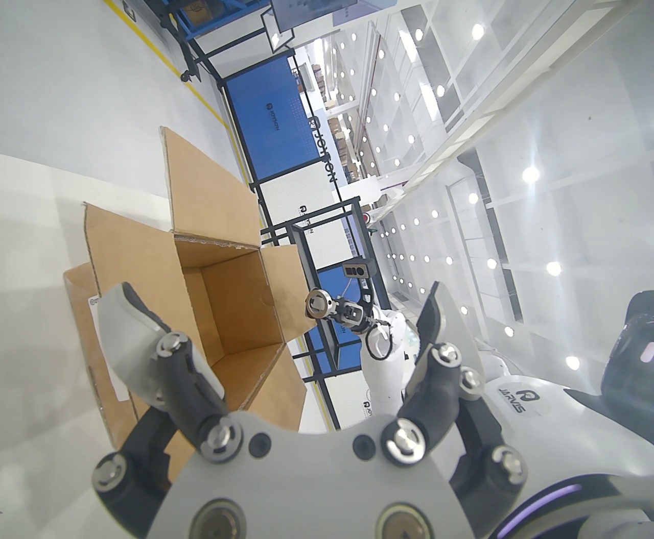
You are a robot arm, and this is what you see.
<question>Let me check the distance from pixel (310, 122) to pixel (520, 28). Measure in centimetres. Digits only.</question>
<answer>323</answer>
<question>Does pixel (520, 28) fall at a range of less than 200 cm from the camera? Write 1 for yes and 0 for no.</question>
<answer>0</answer>
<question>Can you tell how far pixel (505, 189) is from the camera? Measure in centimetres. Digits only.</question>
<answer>422</answer>
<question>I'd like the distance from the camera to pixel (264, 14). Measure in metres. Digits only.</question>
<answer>2.21</answer>
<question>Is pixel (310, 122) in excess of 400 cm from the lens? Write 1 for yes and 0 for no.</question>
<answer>0</answer>
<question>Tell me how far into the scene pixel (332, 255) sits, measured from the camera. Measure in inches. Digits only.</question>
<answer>131</answer>
